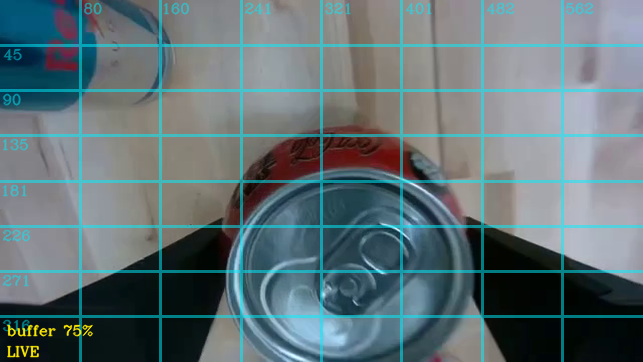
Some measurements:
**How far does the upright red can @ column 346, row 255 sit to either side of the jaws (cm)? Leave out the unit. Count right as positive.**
-0.5

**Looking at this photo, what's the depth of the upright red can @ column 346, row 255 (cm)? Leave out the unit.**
6.9

